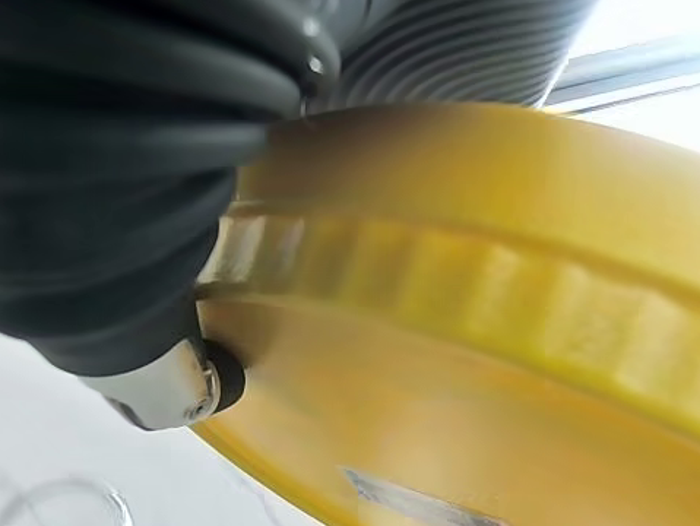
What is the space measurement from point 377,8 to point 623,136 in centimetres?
4.1

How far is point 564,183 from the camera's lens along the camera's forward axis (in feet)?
0.227

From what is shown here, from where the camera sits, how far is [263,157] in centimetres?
8.5

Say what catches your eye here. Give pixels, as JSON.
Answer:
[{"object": "yellow plate", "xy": [504, 415]}]

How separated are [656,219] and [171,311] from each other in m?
0.076

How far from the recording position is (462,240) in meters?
0.068

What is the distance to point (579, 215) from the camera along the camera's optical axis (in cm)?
6.7

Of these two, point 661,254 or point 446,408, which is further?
point 446,408

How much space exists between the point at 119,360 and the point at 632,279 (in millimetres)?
82

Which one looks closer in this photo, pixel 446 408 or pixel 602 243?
pixel 602 243

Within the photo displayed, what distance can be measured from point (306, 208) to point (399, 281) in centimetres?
2.1

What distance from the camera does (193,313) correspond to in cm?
8.9

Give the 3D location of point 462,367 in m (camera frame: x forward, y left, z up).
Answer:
(0.072, -0.018, -0.017)

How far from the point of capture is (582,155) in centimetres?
7.1

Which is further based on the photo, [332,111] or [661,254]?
[332,111]

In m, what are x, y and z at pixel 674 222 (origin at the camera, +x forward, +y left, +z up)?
(0.066, -0.045, 0.005)

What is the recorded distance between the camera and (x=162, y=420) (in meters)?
0.098

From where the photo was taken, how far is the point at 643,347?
0.062 metres
